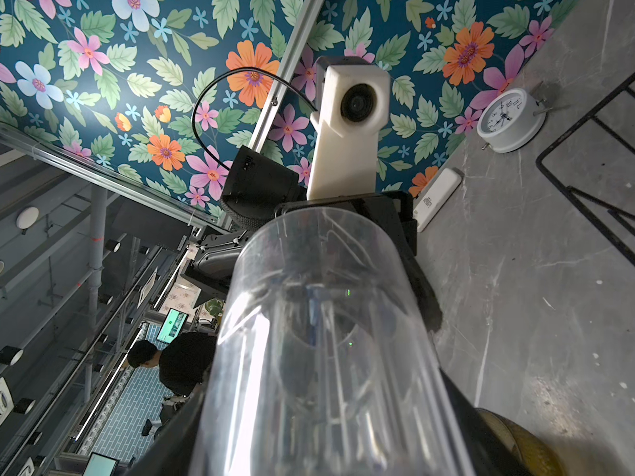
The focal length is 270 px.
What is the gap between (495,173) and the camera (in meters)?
0.445

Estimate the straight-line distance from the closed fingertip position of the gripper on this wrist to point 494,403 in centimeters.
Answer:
34.4

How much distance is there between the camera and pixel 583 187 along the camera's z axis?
0.314 metres

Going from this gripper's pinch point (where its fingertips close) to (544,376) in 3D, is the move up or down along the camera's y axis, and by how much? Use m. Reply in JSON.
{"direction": "down", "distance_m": 0.095}

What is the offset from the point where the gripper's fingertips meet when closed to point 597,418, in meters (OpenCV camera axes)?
(0.255, 0.108, 0.144)

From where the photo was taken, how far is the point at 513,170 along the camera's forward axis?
0.414 meters

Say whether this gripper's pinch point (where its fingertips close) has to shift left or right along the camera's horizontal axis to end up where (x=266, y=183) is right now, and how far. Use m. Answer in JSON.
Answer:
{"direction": "left", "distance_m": 0.047}

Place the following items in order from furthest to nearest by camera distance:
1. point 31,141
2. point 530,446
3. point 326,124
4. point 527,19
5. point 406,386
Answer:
1. point 31,141
2. point 527,19
3. point 530,446
4. point 326,124
5. point 406,386

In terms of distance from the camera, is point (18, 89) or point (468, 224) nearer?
point (468, 224)

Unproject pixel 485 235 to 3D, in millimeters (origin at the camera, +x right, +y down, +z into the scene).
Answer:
(271, -5, 422)

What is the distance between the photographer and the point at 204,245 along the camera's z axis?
1.466ft

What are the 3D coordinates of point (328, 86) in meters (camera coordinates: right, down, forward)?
(0.007, -0.078, 0.144)

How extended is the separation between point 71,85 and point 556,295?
957 millimetres

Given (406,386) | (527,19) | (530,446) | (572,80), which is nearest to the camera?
(406,386)

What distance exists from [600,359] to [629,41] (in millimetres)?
381

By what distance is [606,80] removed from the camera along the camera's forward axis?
1.087 feet

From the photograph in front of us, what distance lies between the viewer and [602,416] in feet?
0.781

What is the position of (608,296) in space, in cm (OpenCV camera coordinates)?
(29.4, 5.6, 26.1)

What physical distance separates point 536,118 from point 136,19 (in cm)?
74.0

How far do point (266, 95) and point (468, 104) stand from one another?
1.481 feet

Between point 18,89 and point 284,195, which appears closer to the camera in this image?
point 284,195

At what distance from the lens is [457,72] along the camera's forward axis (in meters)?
0.546

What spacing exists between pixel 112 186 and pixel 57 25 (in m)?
0.324

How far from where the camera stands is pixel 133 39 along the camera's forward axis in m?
0.544

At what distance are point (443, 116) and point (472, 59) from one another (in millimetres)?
113

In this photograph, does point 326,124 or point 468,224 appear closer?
point 326,124

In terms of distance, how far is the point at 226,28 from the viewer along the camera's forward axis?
524 mm
